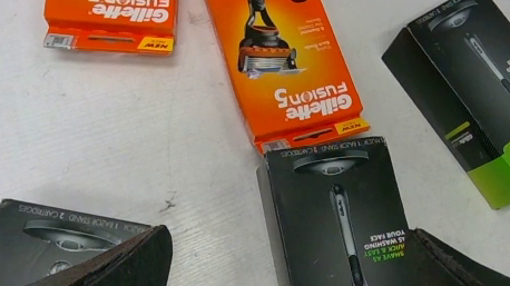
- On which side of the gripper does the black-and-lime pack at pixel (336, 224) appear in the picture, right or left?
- Right
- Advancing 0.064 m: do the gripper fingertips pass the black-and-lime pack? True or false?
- False
